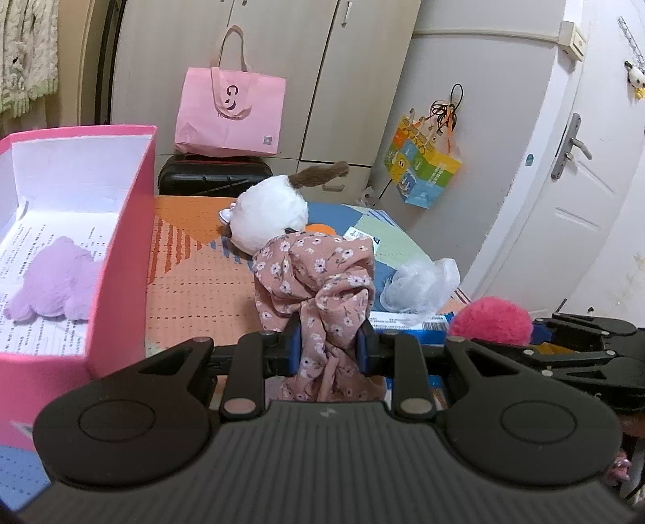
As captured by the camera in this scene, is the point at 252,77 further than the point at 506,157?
Yes

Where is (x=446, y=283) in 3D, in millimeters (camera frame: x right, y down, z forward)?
(111, 32, 262)

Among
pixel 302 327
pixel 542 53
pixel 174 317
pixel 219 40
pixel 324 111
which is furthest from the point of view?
pixel 324 111

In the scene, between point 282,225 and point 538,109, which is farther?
point 538,109

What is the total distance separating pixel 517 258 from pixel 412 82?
0.774 m

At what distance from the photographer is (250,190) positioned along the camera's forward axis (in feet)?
0.926

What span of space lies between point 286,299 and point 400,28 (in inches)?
47.58

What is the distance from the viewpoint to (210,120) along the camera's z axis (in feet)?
2.506

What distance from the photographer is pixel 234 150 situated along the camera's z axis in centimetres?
82.3

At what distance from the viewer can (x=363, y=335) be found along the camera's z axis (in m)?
0.118

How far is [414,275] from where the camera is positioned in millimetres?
279

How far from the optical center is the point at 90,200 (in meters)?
0.267

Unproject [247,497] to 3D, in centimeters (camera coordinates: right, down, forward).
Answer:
(-1.2, 3.9, 3.4)

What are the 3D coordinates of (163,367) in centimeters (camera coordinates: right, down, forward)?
(-4.8, 3.5, 7.4)

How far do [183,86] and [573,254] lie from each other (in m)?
1.585

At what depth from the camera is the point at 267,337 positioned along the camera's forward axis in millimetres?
107

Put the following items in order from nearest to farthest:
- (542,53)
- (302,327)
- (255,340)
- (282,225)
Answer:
(255,340) → (302,327) → (282,225) → (542,53)

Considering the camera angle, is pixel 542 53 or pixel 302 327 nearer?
pixel 302 327

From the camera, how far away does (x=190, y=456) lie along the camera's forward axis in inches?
1.59

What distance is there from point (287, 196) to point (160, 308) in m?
0.154

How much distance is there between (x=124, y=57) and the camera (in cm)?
61.8

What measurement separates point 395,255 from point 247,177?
587mm

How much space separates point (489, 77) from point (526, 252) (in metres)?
0.574
